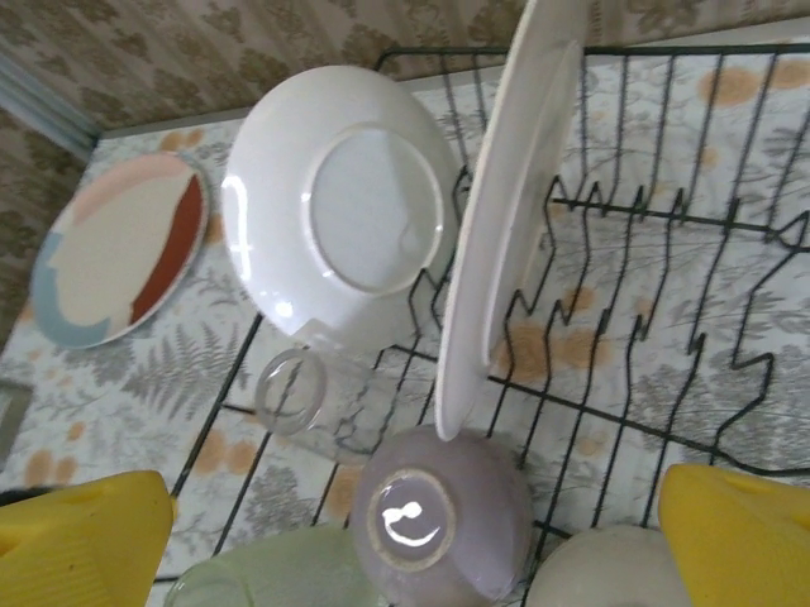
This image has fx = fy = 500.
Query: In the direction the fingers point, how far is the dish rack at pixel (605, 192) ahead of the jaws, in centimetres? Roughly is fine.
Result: 32cm.
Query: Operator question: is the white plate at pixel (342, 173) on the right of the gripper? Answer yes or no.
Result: no
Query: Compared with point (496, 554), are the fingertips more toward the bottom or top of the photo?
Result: The fingertips are closer to the top edge than point (496, 554).
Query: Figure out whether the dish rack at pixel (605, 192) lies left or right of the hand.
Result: Right, judging by the image.
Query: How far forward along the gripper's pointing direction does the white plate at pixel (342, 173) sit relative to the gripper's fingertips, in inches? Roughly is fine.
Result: Something like 10in.
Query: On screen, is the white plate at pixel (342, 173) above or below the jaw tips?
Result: In the photo, the white plate at pixel (342, 173) is above the jaw tips.
